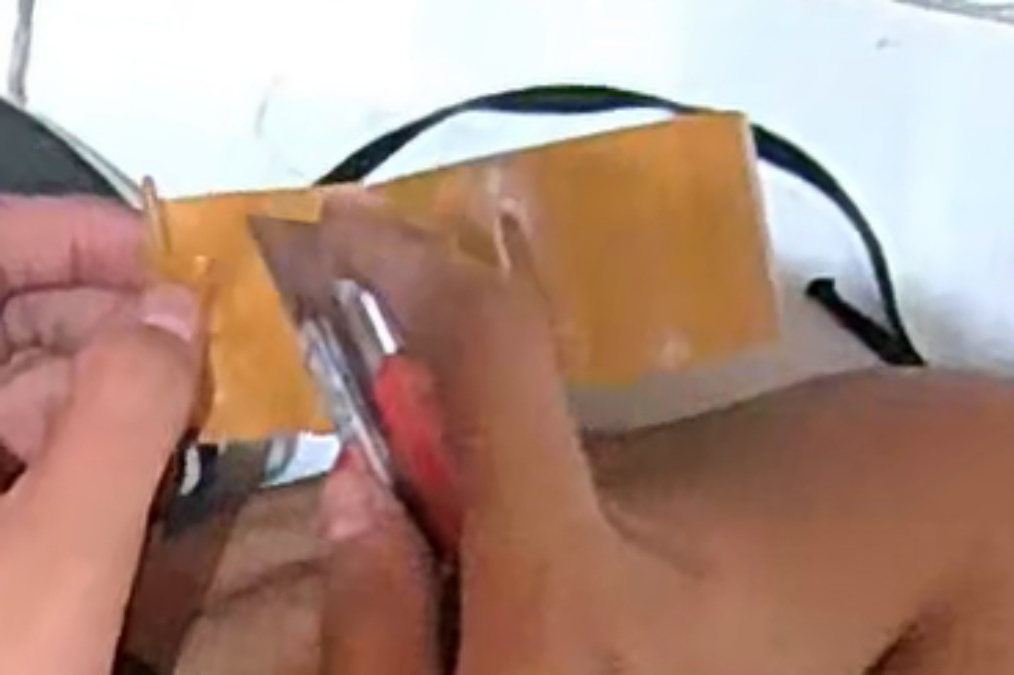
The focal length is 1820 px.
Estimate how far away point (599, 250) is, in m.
0.35
